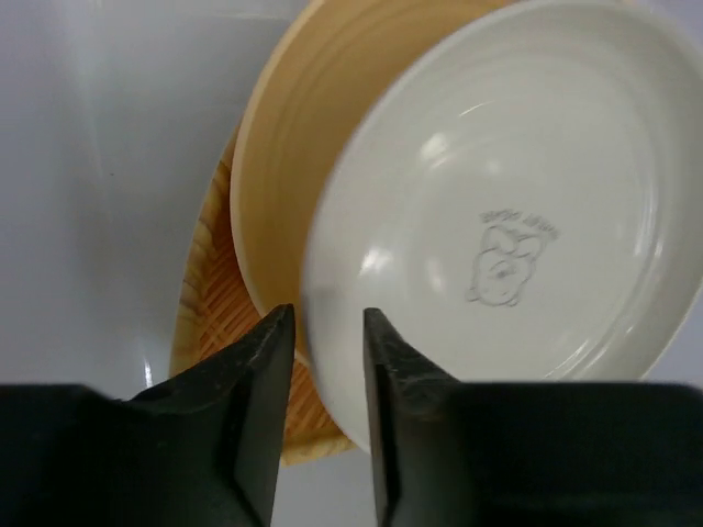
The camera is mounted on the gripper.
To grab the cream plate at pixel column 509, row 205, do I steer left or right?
right
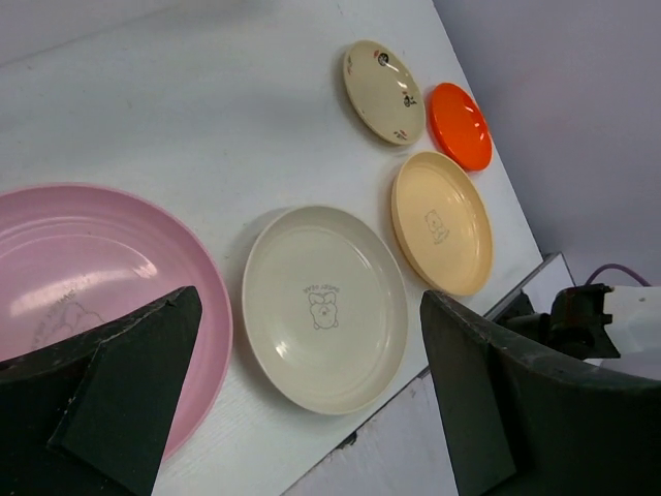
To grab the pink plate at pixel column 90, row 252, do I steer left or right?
left
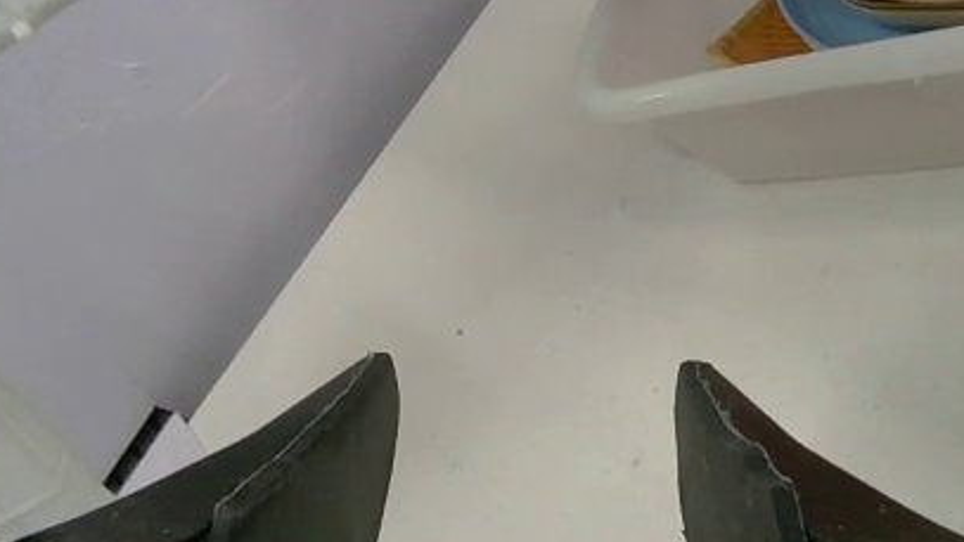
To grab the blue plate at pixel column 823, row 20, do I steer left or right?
right
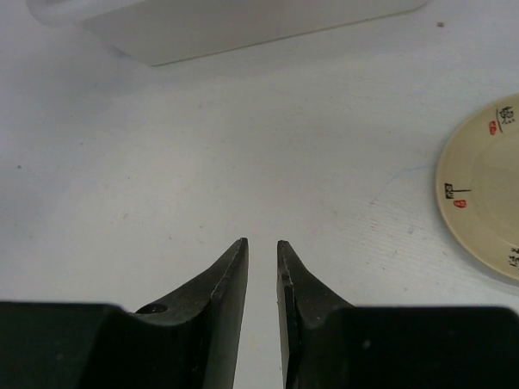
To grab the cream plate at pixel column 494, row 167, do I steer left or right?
right
